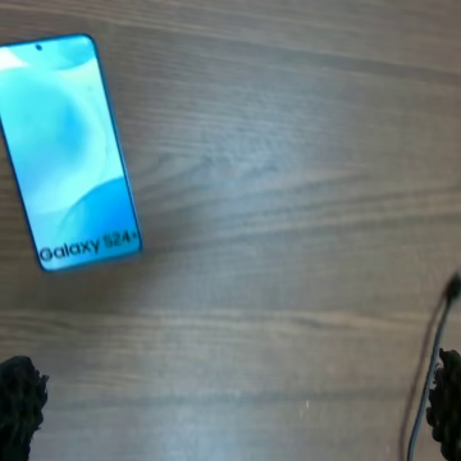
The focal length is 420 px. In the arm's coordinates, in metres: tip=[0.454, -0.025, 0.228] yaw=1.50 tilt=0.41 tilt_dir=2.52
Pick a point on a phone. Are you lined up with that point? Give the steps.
Phone: pixel (62, 151)
Spot straight below the gripper: (172, 242)
Error right in the picture ≈ -0.077 m
Error up in the picture ≈ 0.067 m
Picture right, in the arm's axes = (cos(yaw), sin(yaw)) = (cos(1.50), sin(1.50)) = (0.071, 0.997)
Picture up, in the arm's axes = (-sin(yaw), cos(yaw)) = (-0.997, 0.071)
Move = error right × picture right + error up × picture up = -0.077 × (0.071, 0.997) + 0.067 × (-0.997, 0.071) = (-0.072, -0.072) m
Goal = tip + move = (0.454, -0.025) + (-0.072, -0.072) = (0.382, -0.097) m
Length of the move = √((-0.072)² + (-0.072)²) = 0.102 m
Lined up (within 0.02 m)? 0.102 ≥ 0.02, so no
